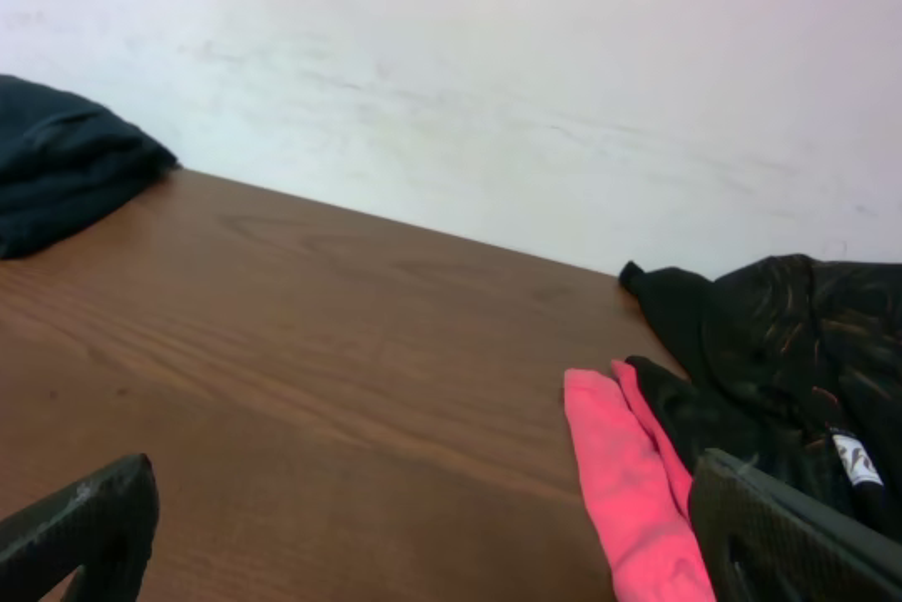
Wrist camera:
Prompt: How far sideways, vertically and forward or back is the cloth at (642, 525) from the tool tip?
Response: 12.4 cm to the right, 17.0 cm down and 15.1 cm forward, relative to the hand.

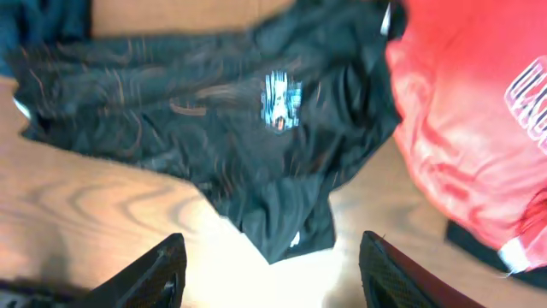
Prompt: How far sideways, vertically and forward or back is the red garment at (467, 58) from the tool tip?
Response: 23.1 cm to the right, 3.8 cm up and 27.1 cm forward, relative to the hand.

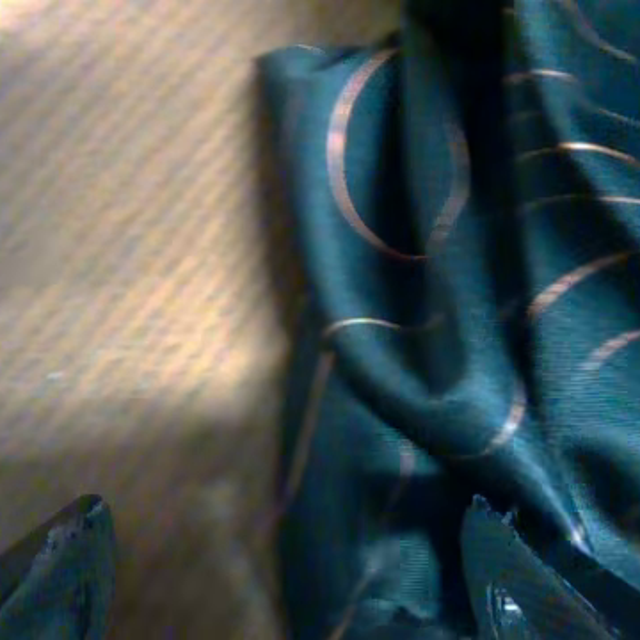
Prompt: How far sideways, vertically and forward or back is the cloth at (589, 363) from the tool tip?
Response: 4.6 cm to the right, 2.8 cm up and 0.4 cm forward, relative to the hand.

